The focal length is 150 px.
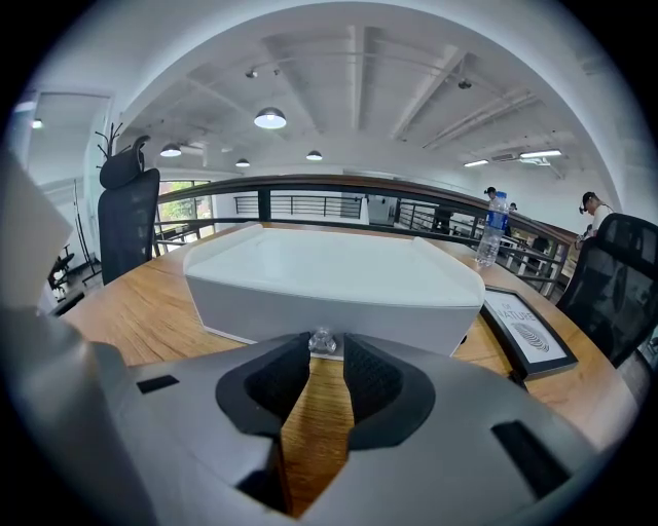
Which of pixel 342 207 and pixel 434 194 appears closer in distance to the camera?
pixel 434 194

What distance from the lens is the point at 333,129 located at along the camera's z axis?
14.786 feet

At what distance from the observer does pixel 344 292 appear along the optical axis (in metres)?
0.102

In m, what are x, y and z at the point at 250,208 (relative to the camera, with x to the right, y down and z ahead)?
(-3.288, -2.155, 5.880)

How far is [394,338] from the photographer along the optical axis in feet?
0.342

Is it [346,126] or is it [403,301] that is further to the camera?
[346,126]

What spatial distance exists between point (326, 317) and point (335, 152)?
6.334 m

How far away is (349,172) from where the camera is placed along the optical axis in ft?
17.832

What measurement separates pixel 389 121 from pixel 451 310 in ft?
19.520

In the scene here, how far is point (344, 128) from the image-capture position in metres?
4.485

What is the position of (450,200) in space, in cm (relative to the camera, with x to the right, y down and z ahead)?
(59.7, -28.7, 61.4)

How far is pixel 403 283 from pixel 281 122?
3.002m

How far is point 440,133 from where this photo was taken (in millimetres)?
3274

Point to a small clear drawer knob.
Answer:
[322,342]

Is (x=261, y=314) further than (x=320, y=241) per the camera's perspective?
No

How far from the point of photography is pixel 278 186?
70.9cm

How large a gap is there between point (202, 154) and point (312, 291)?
227.47 inches

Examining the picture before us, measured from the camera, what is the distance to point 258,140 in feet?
15.495
